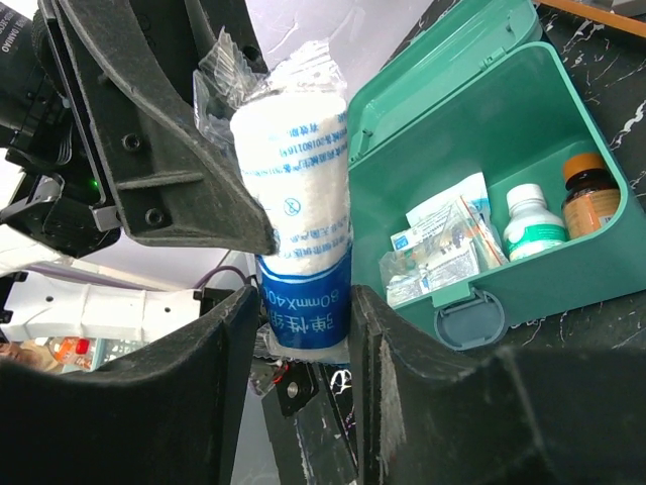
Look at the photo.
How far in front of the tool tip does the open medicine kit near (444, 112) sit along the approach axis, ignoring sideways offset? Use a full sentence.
The forward distance from the fingertips along the approach axis to the open medicine kit near (444, 112) is 20.7 centimeters.

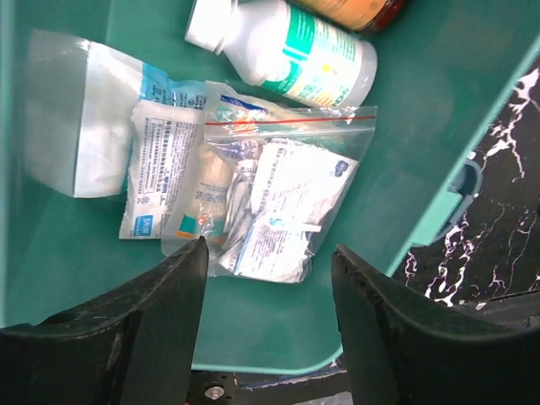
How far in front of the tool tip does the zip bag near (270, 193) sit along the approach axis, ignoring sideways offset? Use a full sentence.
The forward distance from the fingertips along the approach axis to the zip bag near (270, 193) is 5.2 centimeters.

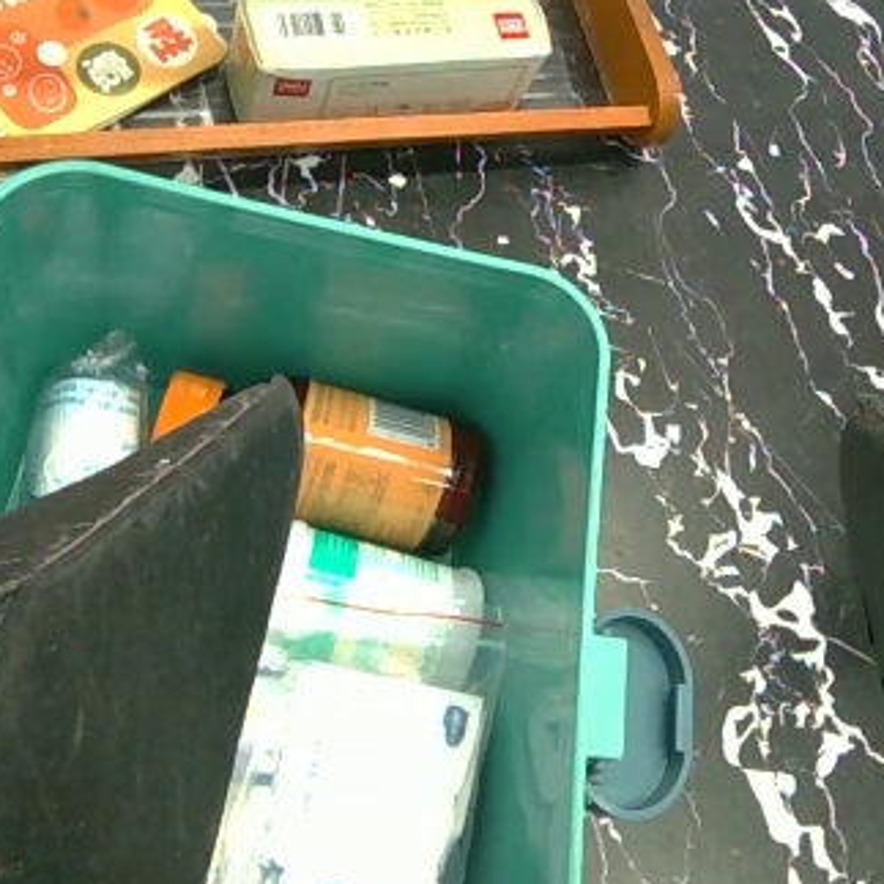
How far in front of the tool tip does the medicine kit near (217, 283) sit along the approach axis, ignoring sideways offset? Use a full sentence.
The forward distance from the fingertips along the approach axis to the medicine kit near (217, 283) is 11.0 centimeters.

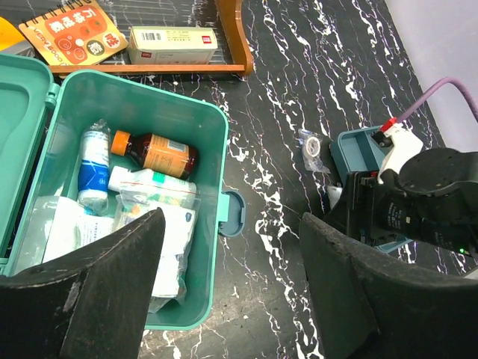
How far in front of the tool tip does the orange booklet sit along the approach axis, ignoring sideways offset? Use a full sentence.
The forward distance from the fingertips along the approach axis to the orange booklet is 30.8 centimeters.

